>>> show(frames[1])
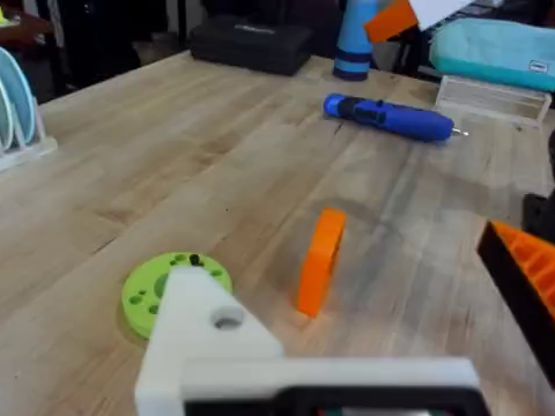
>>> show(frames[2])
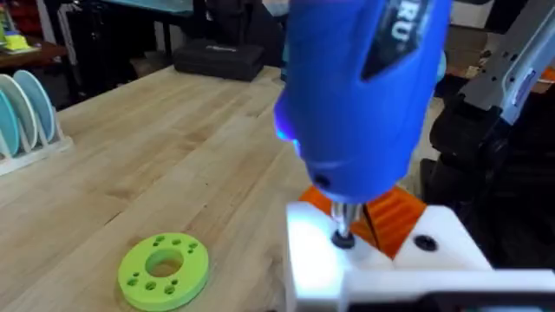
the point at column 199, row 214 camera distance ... 42 centimetres
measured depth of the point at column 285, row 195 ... 47 centimetres
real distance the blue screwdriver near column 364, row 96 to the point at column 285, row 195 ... 38 centimetres
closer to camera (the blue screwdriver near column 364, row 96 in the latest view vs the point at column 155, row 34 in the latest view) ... the blue screwdriver near column 364, row 96 in the latest view
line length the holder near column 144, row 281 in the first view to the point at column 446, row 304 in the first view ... 27 centimetres
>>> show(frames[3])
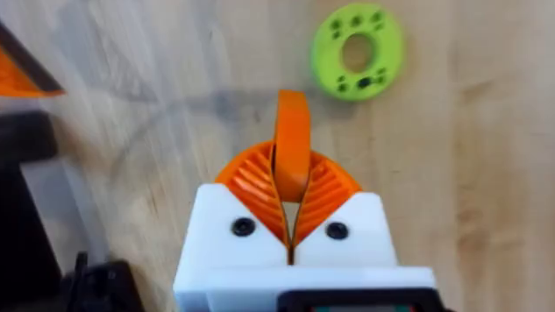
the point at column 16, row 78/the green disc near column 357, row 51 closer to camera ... the point at column 16, row 78
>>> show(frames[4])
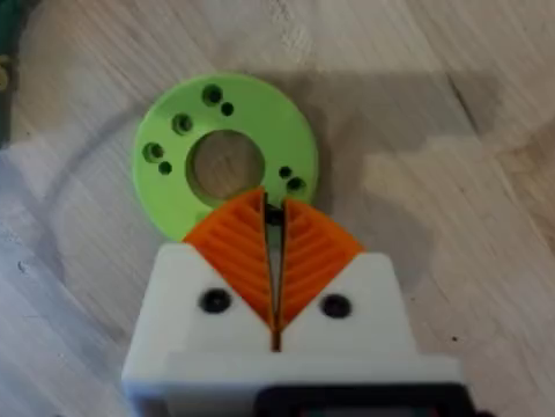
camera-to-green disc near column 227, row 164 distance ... 22 centimetres
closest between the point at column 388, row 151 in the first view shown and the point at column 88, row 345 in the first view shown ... the point at column 88, row 345 in the first view shown
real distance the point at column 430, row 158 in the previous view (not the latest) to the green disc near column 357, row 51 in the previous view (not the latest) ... 15 centimetres
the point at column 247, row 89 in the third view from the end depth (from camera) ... 83 centimetres
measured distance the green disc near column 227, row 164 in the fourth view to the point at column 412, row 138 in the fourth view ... 10 centimetres
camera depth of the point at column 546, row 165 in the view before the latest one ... 38 centimetres
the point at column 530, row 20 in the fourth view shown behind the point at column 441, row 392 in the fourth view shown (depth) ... 10 centimetres
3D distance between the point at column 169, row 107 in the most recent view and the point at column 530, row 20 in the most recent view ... 18 centimetres
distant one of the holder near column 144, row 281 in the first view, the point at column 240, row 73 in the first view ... the point at column 240, row 73 in the first view
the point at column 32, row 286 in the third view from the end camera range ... 32 centimetres
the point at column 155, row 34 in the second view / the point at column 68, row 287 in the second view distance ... 278 centimetres
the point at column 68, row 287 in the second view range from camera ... 32 centimetres
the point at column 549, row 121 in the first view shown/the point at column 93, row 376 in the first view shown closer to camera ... the point at column 93, row 376 in the first view shown
